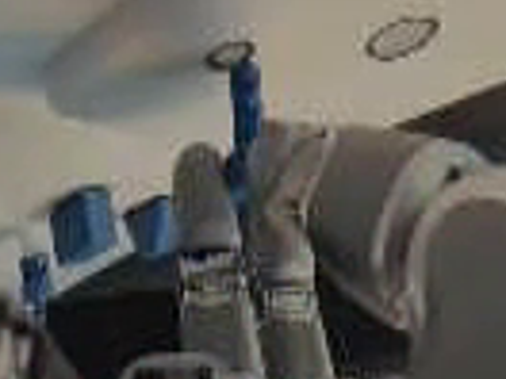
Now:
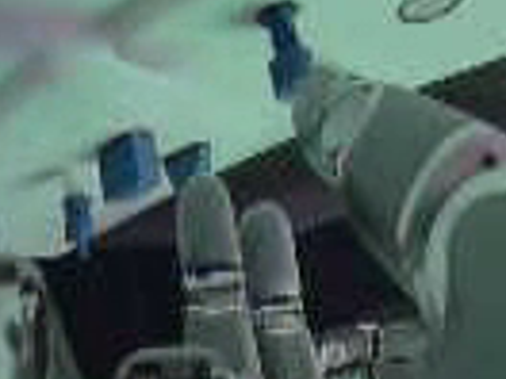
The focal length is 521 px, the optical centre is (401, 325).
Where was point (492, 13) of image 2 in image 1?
[469, 44]
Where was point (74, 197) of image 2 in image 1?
[32, 257]
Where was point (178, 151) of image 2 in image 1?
[137, 205]
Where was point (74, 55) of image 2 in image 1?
[7, 111]
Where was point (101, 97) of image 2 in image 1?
[44, 154]
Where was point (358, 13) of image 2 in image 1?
[321, 51]
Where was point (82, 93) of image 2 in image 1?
[23, 151]
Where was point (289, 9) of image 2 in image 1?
[244, 50]
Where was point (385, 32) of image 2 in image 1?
[353, 71]
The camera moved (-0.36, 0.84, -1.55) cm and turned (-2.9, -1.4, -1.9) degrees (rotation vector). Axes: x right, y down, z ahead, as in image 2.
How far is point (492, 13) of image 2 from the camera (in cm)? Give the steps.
In image 1: (469, 44)
Lens distortion: too large to triangulate
Depth ≈ 18.0 cm
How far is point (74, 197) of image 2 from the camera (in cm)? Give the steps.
In image 1: (32, 257)
Lens distortion: too large to triangulate
Depth ≈ 19.7 cm
